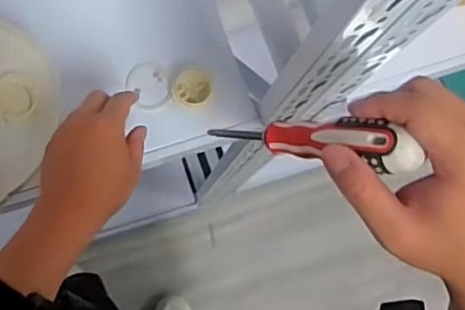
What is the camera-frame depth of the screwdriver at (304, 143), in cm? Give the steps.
Edges: (209, 130), (419, 172)
Real size parallel to the image plane ~ 14.8 cm
Apparent size = sqrt((419 - 209)**2 + (172 - 130)**2) = 214 px
Focal length ~ 560 px
Depth = focal length * real size / apparent size = 560 * 14.8 / 214 = 38.7 cm
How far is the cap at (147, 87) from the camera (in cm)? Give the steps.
Edges: (147, 62), (147, 111)
Real size parallel to the image plane ~ 5.7 cm
Apparent size = 111 - 62 = 49 px
Depth = focal length * real size / apparent size = 560 * 5.7 / 49 = 65.1 cm
